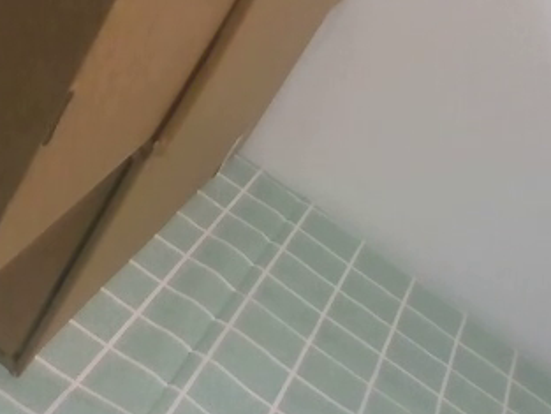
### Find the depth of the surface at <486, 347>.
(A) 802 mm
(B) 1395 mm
(A)

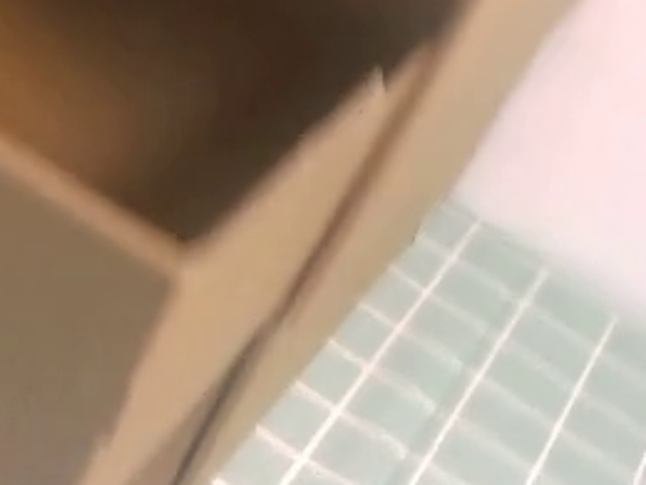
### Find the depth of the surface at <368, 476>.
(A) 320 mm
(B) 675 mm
(B)

